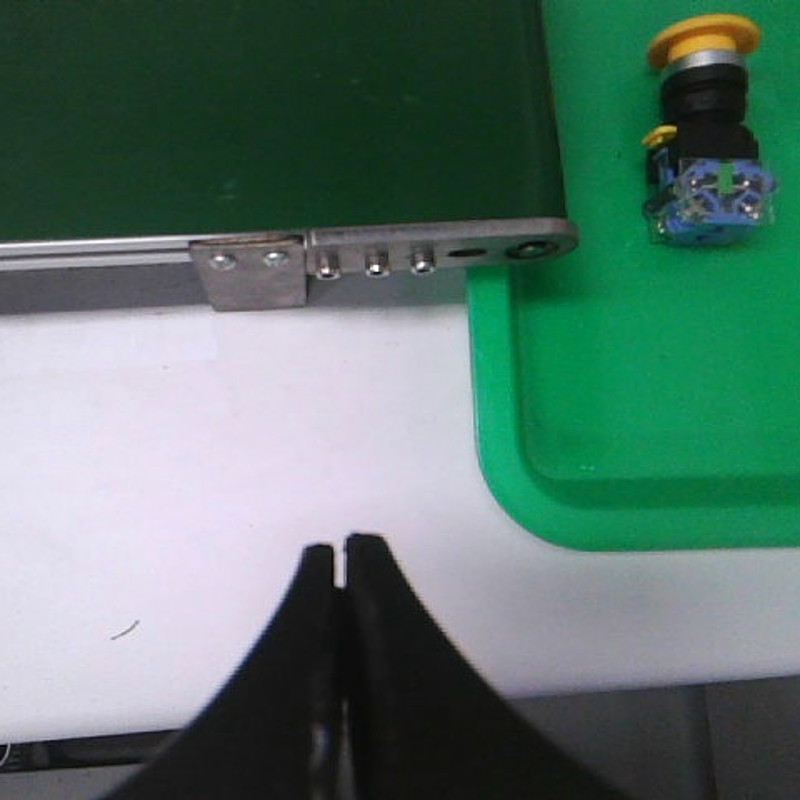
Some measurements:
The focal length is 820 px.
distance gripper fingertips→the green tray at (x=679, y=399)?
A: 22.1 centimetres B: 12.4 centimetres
A
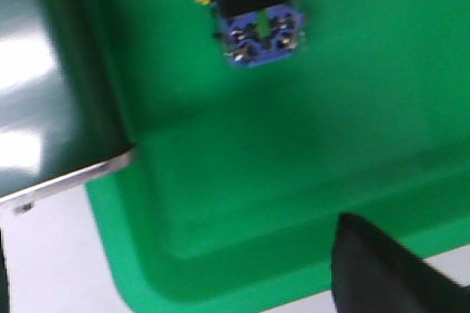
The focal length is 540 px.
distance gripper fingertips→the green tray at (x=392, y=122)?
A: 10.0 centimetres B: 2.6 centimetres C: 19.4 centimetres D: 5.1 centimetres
C
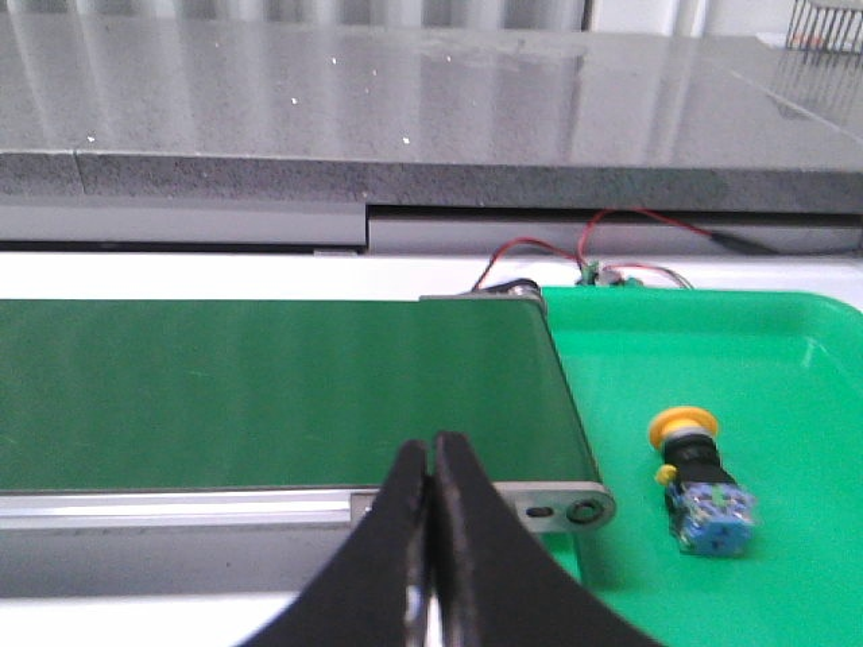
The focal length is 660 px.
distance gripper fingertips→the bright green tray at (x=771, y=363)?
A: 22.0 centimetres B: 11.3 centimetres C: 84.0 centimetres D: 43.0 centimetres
D
